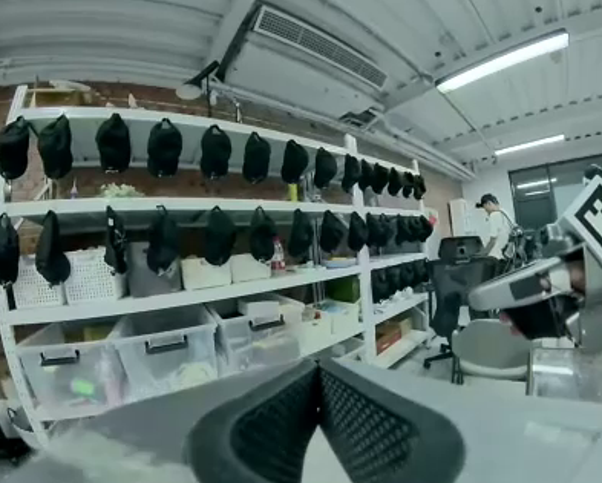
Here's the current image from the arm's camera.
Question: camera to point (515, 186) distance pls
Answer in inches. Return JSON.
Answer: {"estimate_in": 136.7}

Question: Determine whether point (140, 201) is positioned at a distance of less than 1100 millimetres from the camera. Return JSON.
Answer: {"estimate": true}

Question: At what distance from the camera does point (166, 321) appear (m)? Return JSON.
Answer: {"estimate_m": 1.116}

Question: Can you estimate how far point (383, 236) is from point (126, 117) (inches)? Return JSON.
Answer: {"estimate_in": 65.0}

